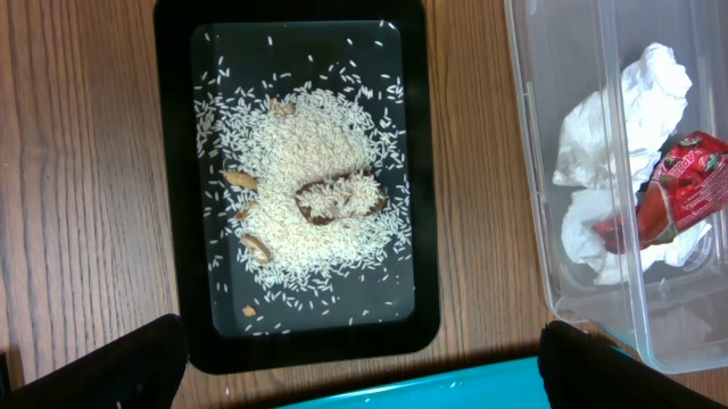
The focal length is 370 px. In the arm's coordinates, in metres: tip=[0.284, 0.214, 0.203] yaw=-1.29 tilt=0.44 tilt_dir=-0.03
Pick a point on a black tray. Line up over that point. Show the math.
Black tray: pixel (304, 23)
Going straight down, the gripper lands at: (327, 238)
Offset right in the picture ~ -0.020 m
Offset up in the picture ~ 0.171 m
Picture right, in the arm's axes = (cos(yaw), sin(yaw)) = (cos(-1.29), sin(-1.29)) = (0.277, -0.961)
Picture up, in the arm's axes = (-sin(yaw), cos(yaw)) = (0.961, 0.277)
Move = offset right * picture right + offset up * picture up = -0.020 * (0.277, -0.961) + 0.171 * (0.961, 0.277) = (0.159, 0.067) m
New position = tip + move = (0.284, 0.214) + (0.159, 0.067) = (0.443, 0.281) m
Distance to move = sqrt(0.159**2 + 0.067**2) = 0.173 m
Lined up before moving (within 0.02 m)? 0.173 >= 0.02, so no
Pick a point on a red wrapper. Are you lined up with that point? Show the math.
Red wrapper: pixel (686, 197)
Going straight down, the gripper lands at: (327, 238)
Offset right in the picture ~ 0.293 m
Offset up in the picture ~ 0.037 m
Picture right, in the arm's axes = (cos(yaw), sin(yaw)) = (cos(-1.29), sin(-1.29)) = (0.277, -0.961)
Picture up, in the arm's axes = (-sin(yaw), cos(yaw)) = (0.961, 0.277)
Move = offset right * picture right + offset up * picture up = 0.293 * (0.277, -0.961) + 0.037 * (0.961, 0.277) = (0.117, -0.271) m
New position = tip + move = (0.284, 0.214) + (0.117, -0.271) = (0.401, -0.057) m
Distance to move = sqrt(0.117**2 + (-0.271)**2) = 0.295 m
Lined up (within 0.02 m)? 0.295 >= 0.02, so no
